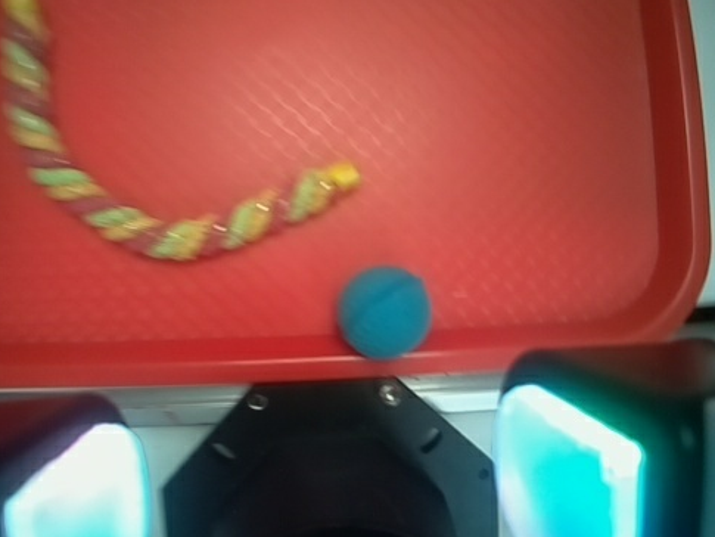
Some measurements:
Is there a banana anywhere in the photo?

No

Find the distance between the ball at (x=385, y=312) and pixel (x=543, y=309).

About 92 mm

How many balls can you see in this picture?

One

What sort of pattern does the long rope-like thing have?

Twisted, multicoloured spiral stripes

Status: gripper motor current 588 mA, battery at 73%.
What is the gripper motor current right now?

The gripper motor current is 588 mA.

